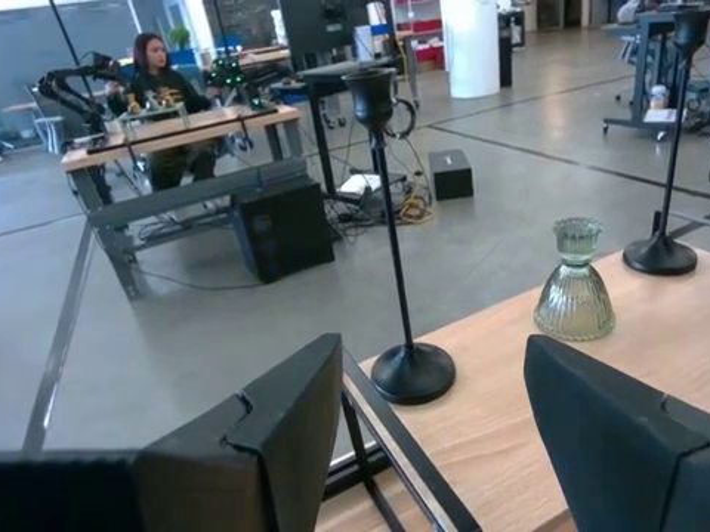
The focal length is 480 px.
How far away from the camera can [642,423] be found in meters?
0.063

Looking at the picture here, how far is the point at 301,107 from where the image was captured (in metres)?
3.368

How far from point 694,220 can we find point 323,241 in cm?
193.5

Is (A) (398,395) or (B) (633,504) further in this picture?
(A) (398,395)

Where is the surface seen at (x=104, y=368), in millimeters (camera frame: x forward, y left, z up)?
(2205, 1109, -458)

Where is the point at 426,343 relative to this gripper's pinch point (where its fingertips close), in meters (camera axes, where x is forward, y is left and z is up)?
(0.296, -0.043, -0.046)

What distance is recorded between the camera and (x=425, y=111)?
5.317 meters

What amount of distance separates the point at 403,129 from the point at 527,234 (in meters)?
1.183

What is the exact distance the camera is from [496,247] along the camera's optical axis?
2.551 m

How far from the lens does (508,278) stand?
89.26 inches

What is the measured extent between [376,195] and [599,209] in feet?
4.656

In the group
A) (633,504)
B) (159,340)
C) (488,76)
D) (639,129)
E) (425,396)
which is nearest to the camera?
(633,504)

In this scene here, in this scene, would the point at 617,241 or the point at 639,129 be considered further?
the point at 639,129

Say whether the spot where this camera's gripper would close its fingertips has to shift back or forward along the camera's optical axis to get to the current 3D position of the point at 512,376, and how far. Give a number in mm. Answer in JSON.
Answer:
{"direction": "forward", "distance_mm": 257}

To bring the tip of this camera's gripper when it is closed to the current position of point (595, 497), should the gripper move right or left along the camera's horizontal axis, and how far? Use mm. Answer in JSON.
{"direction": "right", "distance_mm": 20}

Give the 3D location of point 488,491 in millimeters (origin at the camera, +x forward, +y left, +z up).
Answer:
(280, -80, -135)

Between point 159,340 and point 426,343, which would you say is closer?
point 426,343

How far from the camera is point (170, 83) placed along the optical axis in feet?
8.937

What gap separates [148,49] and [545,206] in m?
2.433

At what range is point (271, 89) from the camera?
125.41 inches

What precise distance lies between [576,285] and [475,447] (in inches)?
6.57

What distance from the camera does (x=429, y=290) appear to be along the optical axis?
2308 mm

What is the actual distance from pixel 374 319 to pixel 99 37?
4.549 m

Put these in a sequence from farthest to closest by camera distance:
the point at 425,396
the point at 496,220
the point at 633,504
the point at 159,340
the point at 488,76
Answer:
the point at 488,76 → the point at 496,220 → the point at 159,340 → the point at 425,396 → the point at 633,504

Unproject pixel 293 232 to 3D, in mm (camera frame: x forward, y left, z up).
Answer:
(2615, 324, 179)

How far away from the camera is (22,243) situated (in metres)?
3.889

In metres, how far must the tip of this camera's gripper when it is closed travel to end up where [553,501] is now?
0.219
